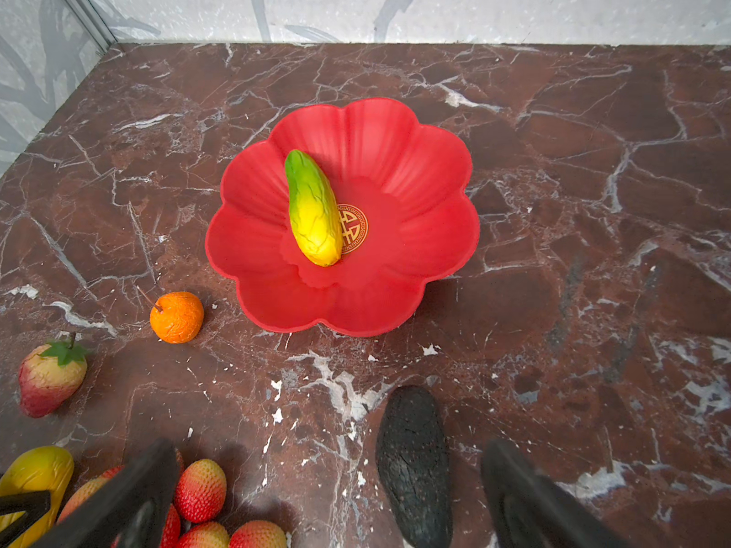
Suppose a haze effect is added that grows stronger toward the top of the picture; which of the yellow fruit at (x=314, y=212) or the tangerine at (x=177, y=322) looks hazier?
The yellow fruit.

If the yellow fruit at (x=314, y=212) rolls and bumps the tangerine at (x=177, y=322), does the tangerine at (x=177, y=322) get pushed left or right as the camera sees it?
Left.

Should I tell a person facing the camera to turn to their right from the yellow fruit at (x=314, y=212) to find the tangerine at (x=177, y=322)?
Yes.

